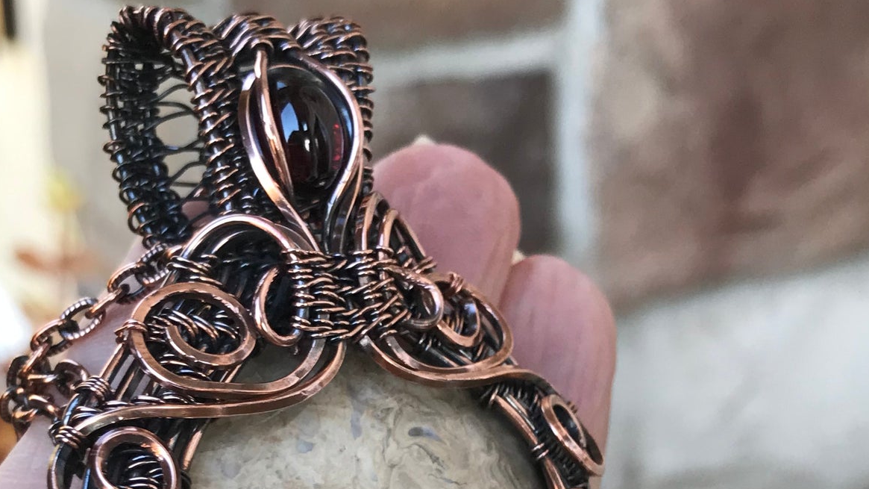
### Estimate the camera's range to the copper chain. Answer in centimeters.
17.0 centimeters.

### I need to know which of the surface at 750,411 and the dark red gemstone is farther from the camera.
The surface at 750,411.

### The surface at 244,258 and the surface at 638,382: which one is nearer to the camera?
The surface at 244,258.

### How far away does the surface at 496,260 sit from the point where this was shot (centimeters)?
18.9 centimeters.

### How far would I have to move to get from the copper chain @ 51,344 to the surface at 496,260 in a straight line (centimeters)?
4.3 centimeters.

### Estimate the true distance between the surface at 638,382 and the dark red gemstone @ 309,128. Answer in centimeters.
6.8 centimeters.

